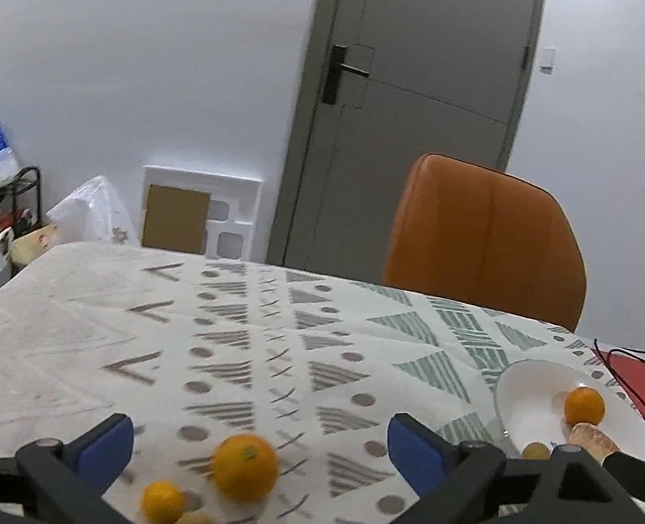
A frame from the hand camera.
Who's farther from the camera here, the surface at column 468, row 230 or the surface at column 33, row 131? surface at column 33, row 131
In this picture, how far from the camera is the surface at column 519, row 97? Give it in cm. 161.2
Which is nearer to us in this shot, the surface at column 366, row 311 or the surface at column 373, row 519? surface at column 373, row 519
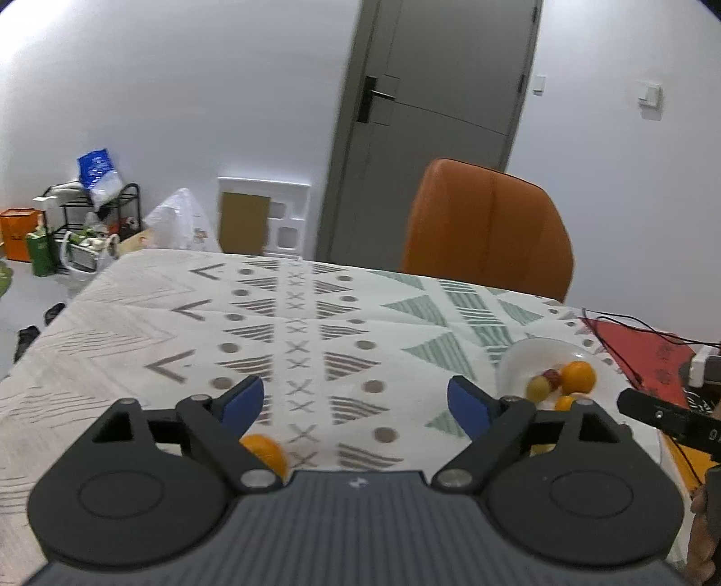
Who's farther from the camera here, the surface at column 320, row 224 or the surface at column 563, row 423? surface at column 320, row 224
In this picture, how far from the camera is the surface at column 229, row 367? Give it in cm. 26.5
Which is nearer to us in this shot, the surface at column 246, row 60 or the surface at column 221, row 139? surface at column 246, row 60
